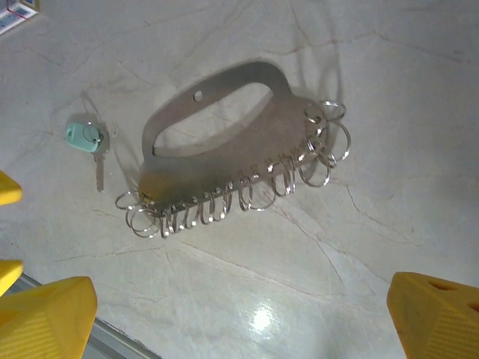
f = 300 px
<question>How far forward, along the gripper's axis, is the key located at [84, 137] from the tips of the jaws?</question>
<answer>182 mm</answer>
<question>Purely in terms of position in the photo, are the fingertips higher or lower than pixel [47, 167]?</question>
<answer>lower</answer>
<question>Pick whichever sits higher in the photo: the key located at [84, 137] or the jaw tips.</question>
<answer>the key located at [84, 137]</answer>
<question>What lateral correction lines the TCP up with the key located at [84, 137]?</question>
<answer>left by 137 mm</answer>
